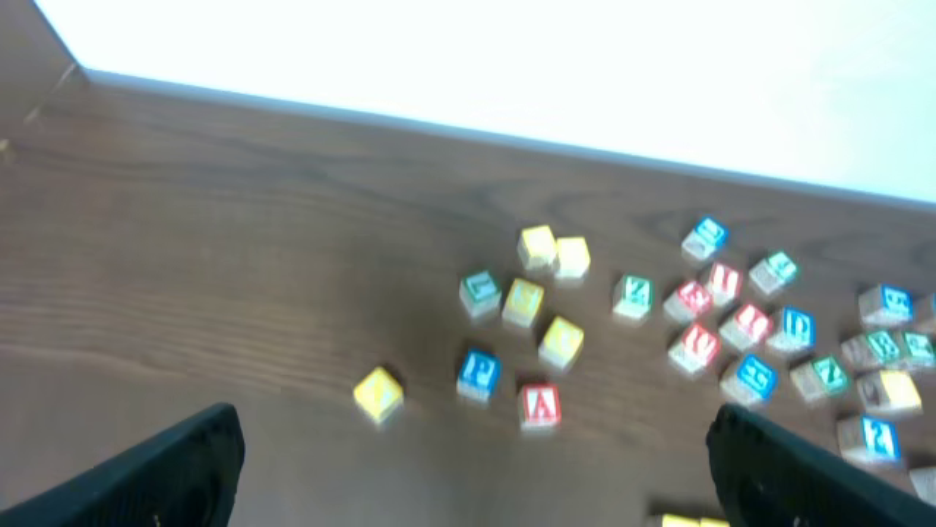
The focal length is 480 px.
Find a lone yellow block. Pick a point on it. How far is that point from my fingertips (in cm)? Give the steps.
Where the fingertips would meet: pixel (466, 432), depth ≈ 9.5 cm
Lone yellow block: pixel (378, 394), depth ≈ 38.9 cm
Forward = object depth − fingertip depth = 38.9 − 9.5 = 29.4 cm
Right of the fingertips ≈ -7.5 cm
Down from the fingertips ≈ 7.3 cm
Straight-line distance = √(forward² + right² + down²) = √(29.4² + (-7.5)² + 7.3²) = 31.2 cm
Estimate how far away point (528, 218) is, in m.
0.529
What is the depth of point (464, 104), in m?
0.567
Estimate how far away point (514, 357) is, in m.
0.447
